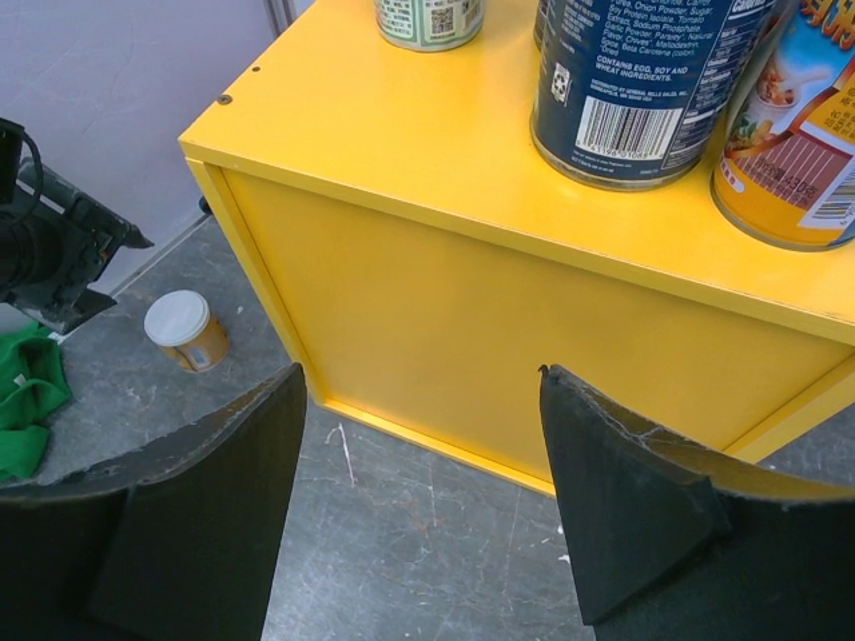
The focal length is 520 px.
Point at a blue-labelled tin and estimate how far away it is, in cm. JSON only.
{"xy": [641, 80], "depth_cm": 19.2}
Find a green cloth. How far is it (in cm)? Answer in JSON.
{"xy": [27, 402], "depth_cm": 54.1}
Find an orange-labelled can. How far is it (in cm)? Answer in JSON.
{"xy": [802, 148], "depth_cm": 18.7}
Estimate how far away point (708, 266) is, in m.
0.214
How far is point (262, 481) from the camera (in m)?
0.110
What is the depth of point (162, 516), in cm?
6.9
